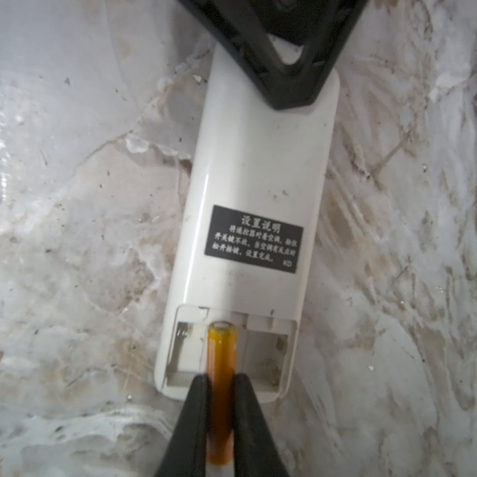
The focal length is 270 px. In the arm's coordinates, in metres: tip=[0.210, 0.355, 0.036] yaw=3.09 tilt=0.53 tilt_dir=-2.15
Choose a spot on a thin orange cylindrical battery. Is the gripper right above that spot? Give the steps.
Thin orange cylindrical battery: at (222, 332)
Where the gripper would land: (217, 389)
Error right in the picture ~ 0.001 m
Error up in the picture ~ 0.020 m
Picture right, in the arm's axes = (cos(yaw), sin(yaw)) = (cos(3.09), sin(3.09)) = (-0.999, 0.052)
Picture up, in the arm's axes = (-sin(yaw), cos(yaw)) = (-0.052, -0.999)
Move = error right * picture right + error up * picture up = 0.001 * (-0.999, 0.052) + 0.020 * (-0.052, -0.999) = (-0.002, -0.020) m
Goal = tip + move = (0.210, 0.355) + (-0.002, -0.020) = (0.208, 0.335) m
Distance to move = sqrt((-0.002)**2 + (-0.020)**2) = 0.02010 m
Lined up (within 0.02 m)? 0.02010 >= 0.02, so no
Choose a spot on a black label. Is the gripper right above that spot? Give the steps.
Black label: at (251, 239)
Where the gripper would land: (217, 389)
Error right in the picture ~ 0.013 m
Error up in the picture ~ 0.050 m
Picture right, in the arm's axes = (cos(yaw), sin(yaw)) = (cos(3.09), sin(3.09)) = (-0.999, 0.052)
Picture up, in the arm's axes = (-sin(yaw), cos(yaw)) = (-0.052, -0.999)
Move = error right * picture right + error up * picture up = 0.013 * (-0.999, 0.052) + 0.050 * (-0.052, -0.999) = (-0.016, -0.049) m
Goal = tip + move = (0.210, 0.355) + (-0.016, -0.049) = (0.194, 0.306) m
Distance to move = sqrt((-0.016)**2 + (-0.049)**2) = 0.052 m
Lined up (within 0.02 m)? 0.052 >= 0.02, so no
